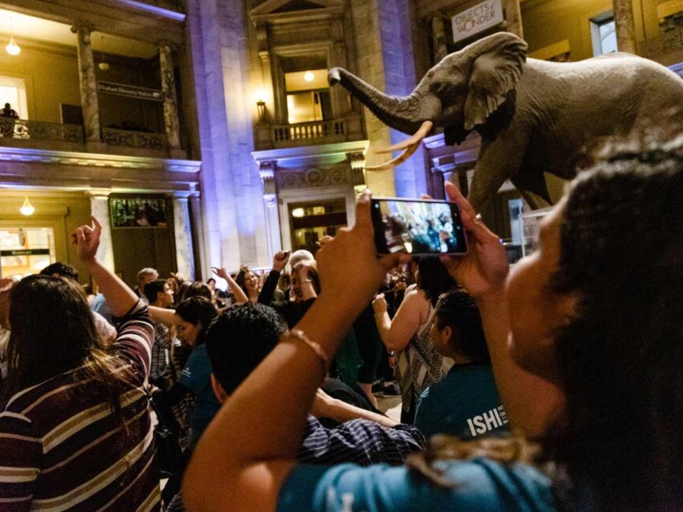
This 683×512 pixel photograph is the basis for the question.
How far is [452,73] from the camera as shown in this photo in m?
3.55

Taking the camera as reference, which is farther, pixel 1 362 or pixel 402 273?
pixel 402 273

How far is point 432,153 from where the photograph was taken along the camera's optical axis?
1739 centimetres

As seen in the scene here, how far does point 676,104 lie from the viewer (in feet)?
10.6

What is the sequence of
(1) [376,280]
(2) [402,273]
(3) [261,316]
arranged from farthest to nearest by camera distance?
(2) [402,273] > (3) [261,316] > (1) [376,280]

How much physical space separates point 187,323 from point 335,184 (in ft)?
46.3

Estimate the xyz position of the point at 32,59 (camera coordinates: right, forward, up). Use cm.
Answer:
(-1062, 1796, 677)

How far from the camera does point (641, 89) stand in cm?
320

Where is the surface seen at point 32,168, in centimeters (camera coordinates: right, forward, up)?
(-889, 1499, 250)

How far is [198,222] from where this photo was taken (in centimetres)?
1813

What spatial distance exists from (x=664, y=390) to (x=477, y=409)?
1092mm

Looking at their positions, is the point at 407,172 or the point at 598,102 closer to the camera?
the point at 598,102

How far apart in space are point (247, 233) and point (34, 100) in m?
8.81

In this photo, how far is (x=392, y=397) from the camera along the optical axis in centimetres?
656

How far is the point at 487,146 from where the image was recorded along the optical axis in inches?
135

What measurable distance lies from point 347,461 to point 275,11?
18.1m

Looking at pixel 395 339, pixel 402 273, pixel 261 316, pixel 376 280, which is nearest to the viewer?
pixel 376 280

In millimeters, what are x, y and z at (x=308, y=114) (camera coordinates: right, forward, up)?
(-1196, 18795, 5051)

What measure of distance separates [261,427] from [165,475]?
10.4ft

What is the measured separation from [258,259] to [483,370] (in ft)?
50.9

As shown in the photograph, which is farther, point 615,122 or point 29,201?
point 29,201

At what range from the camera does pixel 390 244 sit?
0.88 metres

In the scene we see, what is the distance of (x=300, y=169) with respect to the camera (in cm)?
1719
